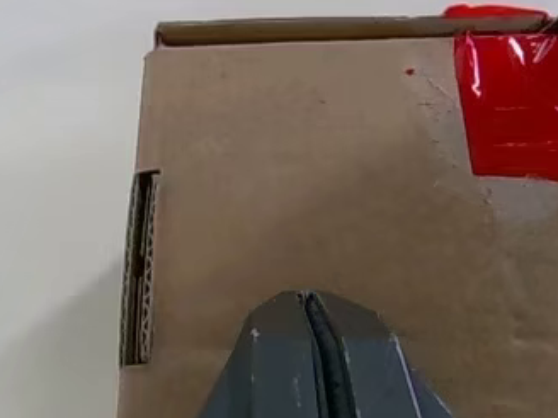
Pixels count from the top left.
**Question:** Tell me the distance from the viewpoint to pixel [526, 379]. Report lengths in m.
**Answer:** 0.098

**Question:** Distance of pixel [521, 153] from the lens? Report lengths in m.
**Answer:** 0.120

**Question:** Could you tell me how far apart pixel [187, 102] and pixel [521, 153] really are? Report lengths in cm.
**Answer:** 6.1

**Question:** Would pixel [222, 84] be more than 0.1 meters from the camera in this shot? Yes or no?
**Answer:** yes

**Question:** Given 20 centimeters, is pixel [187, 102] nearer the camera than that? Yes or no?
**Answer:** yes

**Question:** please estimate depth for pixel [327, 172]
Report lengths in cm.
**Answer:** 11.8

